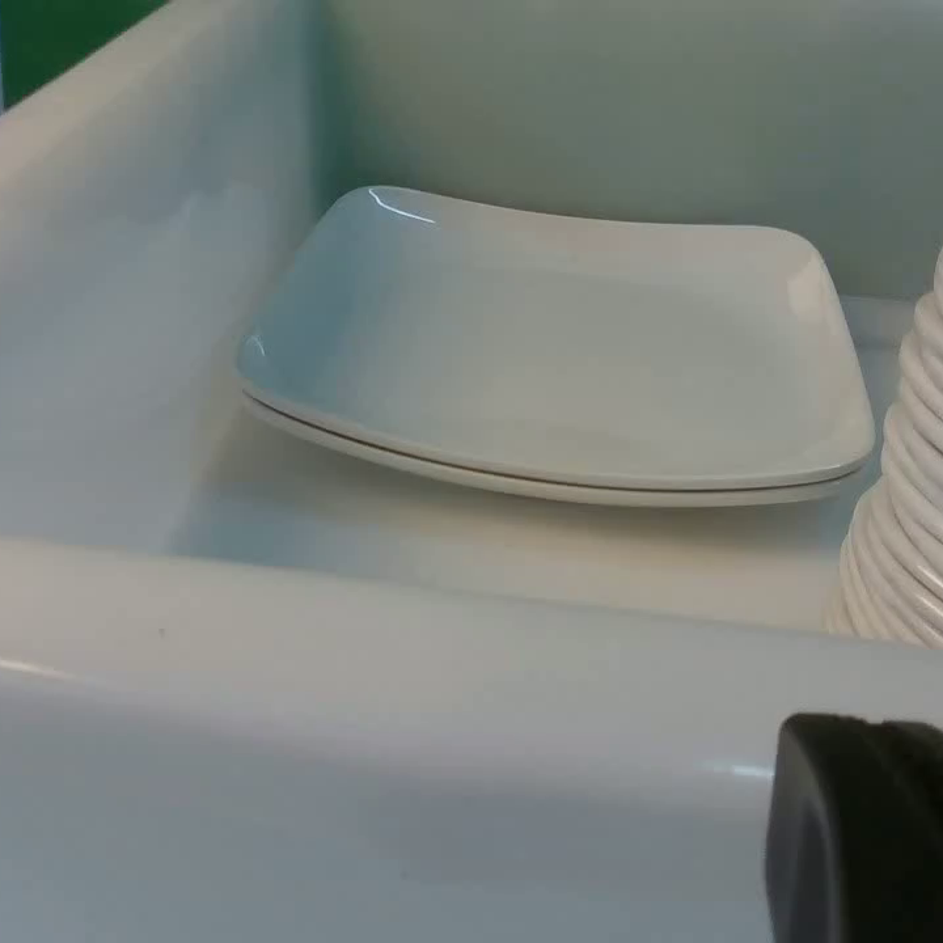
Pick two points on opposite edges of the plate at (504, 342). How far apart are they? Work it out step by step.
Actual size ≈ 22.9 cm
Edges: (260, 312), (861, 377)
Apparent size = sqrt((861 - 260)^2 + (377 - 312)^2) = 605 px
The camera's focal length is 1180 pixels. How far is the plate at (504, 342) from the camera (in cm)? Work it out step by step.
Distance = focal length * actual size / apparent size = 1180 * 22.9 / 605 = 44.7 cm
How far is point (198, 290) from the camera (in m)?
0.41
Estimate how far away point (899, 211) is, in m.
0.56
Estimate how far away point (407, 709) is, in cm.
13.9
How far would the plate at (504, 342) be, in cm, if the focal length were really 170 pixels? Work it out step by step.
Distance = focal length * actual size / apparent size = 170 * 22.9 / 605 = 6.4 cm
